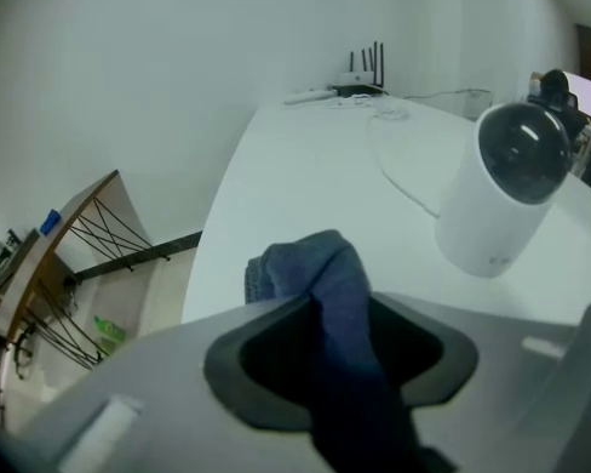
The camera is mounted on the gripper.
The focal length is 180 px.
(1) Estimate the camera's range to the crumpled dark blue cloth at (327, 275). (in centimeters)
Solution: 11.5
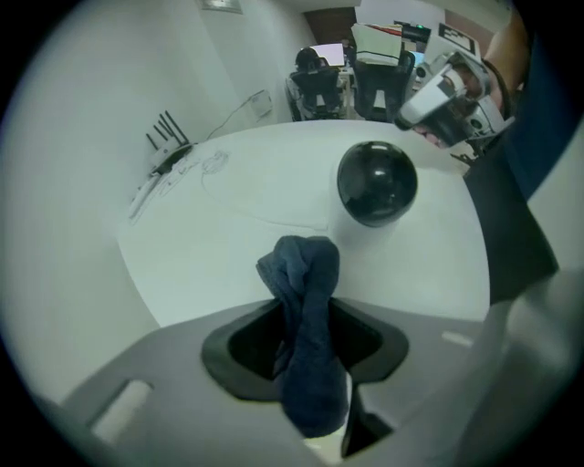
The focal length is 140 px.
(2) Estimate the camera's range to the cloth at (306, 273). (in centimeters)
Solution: 9.7
